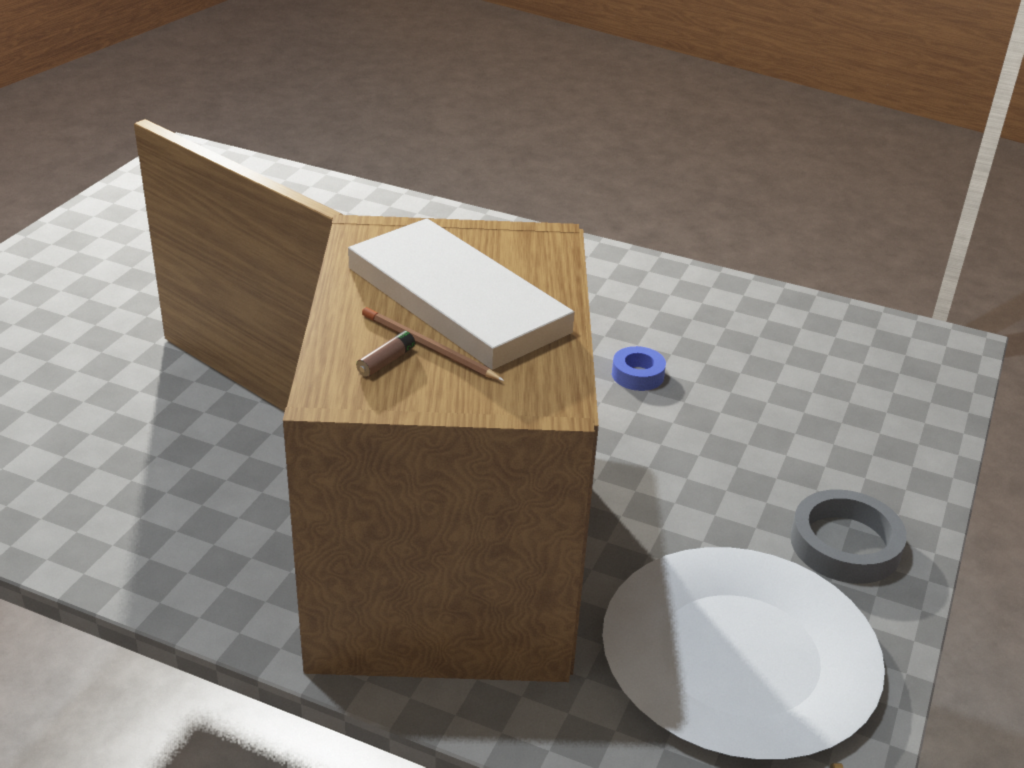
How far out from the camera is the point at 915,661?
1070mm

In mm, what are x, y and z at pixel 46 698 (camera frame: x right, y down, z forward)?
(-754, 509, 2061)

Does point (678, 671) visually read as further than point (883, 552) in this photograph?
No

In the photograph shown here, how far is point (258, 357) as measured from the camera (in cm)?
129.3

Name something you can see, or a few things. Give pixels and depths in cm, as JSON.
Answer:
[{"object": "plate", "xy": [743, 653], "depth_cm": 106.4}]

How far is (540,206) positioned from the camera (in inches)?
137.33

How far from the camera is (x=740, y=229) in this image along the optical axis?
3429 mm

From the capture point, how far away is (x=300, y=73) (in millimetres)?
4161

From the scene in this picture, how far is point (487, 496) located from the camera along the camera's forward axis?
91.9 centimetres

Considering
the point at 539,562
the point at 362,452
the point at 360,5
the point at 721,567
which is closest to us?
the point at 362,452

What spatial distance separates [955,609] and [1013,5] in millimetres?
2226

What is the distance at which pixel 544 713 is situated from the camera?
1.009 m

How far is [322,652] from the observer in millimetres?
1017

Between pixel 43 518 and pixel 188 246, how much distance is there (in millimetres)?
306

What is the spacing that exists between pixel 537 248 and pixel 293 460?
1.009 feet

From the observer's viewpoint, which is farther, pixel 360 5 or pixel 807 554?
pixel 360 5

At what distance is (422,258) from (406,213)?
0.654 meters

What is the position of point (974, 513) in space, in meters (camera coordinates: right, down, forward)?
(0.918, 0.257, 2.525)
